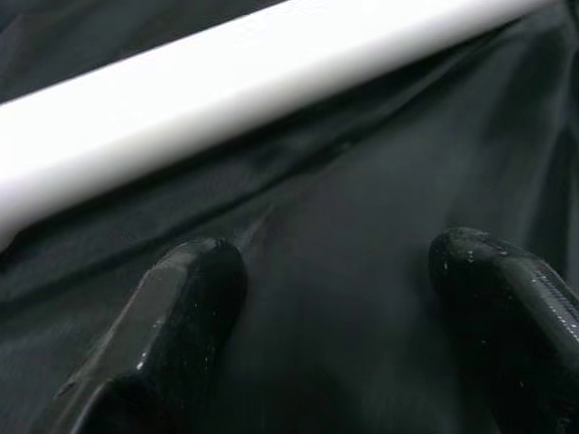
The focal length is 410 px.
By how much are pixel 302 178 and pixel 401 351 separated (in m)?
0.056

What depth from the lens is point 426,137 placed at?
5.12 inches

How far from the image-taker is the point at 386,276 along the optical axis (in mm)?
106

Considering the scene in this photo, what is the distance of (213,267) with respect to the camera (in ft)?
0.273

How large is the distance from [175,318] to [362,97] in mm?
98

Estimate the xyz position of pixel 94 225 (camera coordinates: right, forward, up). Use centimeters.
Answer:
(-5.4, 11.2, -0.2)

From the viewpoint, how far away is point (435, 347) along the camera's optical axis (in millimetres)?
97

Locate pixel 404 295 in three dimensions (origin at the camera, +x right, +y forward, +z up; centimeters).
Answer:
(2.9, 10.3, -2.0)

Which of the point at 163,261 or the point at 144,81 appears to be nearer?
the point at 163,261

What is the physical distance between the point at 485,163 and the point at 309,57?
2.60 inches

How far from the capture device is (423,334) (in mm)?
98

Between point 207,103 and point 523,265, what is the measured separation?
82 mm

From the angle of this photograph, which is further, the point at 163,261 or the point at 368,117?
the point at 368,117

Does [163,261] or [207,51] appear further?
[207,51]

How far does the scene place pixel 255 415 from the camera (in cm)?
9.0

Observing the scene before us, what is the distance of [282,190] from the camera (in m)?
0.120

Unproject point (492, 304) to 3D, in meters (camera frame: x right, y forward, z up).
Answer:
(0.037, 0.072, -0.016)

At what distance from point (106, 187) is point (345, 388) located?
0.079 meters

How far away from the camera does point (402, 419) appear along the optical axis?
0.089 meters

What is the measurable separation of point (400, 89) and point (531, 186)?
0.173 ft

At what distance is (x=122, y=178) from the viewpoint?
0.109m
